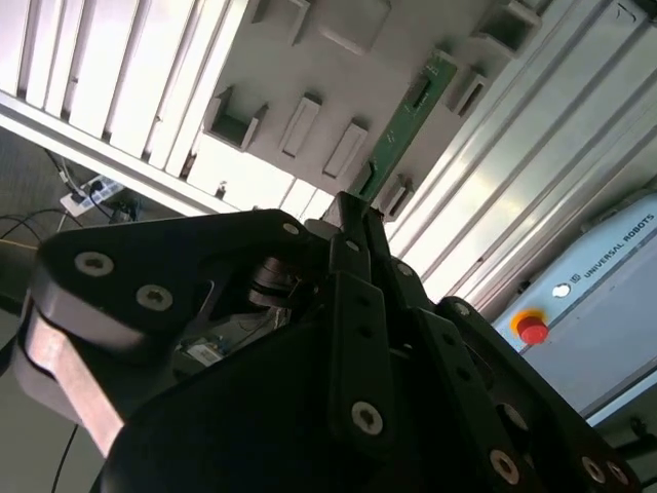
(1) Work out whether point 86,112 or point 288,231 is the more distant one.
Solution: Point 86,112.
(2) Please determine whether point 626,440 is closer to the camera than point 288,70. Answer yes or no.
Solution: No.
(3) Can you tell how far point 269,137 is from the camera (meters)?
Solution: About 0.375 m.
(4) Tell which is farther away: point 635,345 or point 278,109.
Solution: Point 635,345.
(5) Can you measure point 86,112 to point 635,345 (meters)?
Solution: About 0.632 m.
